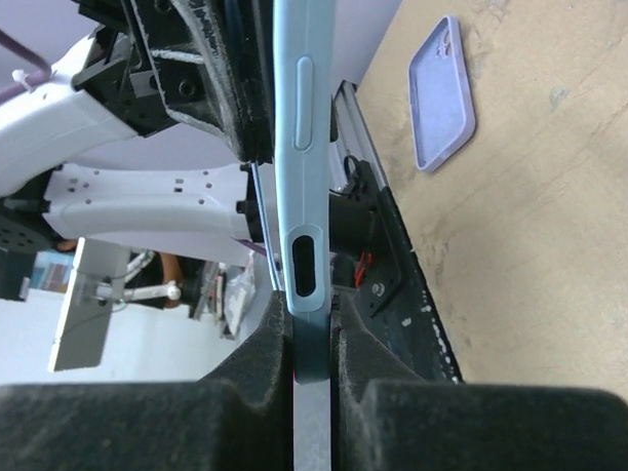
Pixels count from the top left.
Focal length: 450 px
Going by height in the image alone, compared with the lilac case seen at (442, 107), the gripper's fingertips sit lower.
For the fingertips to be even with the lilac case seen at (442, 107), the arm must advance 29.5 cm.
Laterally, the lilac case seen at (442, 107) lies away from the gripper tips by 12.0 cm right.
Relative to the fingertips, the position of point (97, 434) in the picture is lower.
